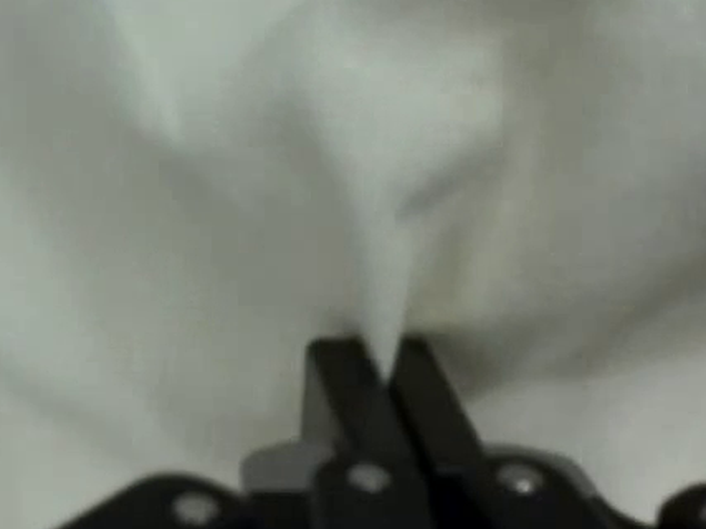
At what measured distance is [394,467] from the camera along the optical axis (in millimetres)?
132

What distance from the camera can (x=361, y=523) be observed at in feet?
0.392

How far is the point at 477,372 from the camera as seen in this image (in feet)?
0.591

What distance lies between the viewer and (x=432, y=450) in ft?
0.458

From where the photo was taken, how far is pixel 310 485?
0.127 m
